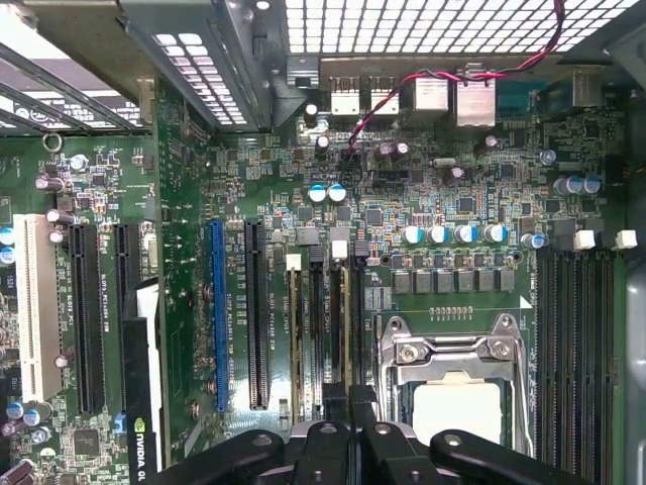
What is the depth value of the processor socket at (456, 399)? Answer: 19.3 cm
What is the depth value of the spot at pixel (313, 128)? Answer: 19.4 cm
What is the depth value of the spot at pixel (386, 295)? Answer: 19.8 cm
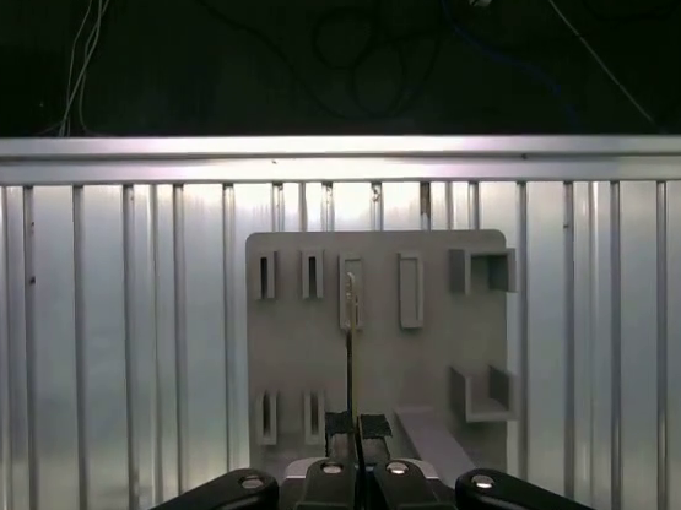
What is the depth value of the tray at (436, 353)? Answer: 39.2 cm
What is the depth value of the spot at pixel (525, 44)? Answer: 123.1 cm
What is the depth value of the spot at pixel (275, 329)? Answer: 38.4 cm
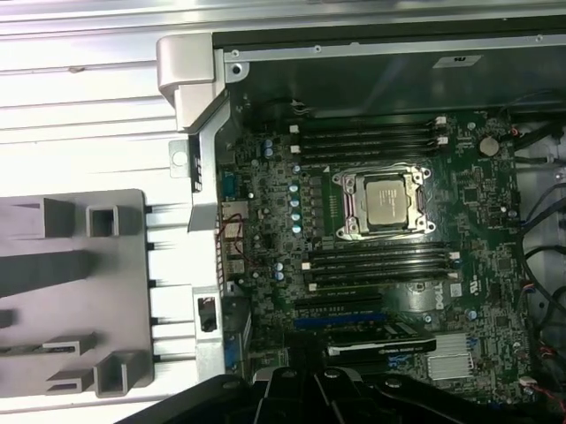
What is the depth value of the side wall at (199, 168)? Answer: 22.3 cm
What is the depth value of the processor at (386, 200)? Answer: 35.3 cm
What is the depth value of the spot at pixel (501, 286)? Answer: 35.8 cm
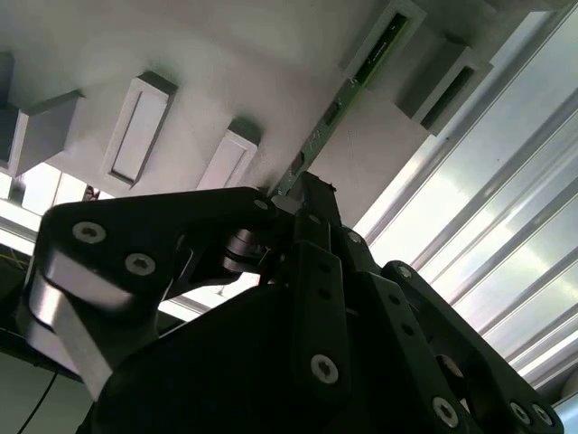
What is the depth value of the grey fixture tray at (272, 64)? Answer: 16.7 cm
What is the depth value of the spot at pixel (85, 275)? Answer: 6.7 cm
What is the depth value of the spot at pixel (524, 129)? Answer: 18.7 cm
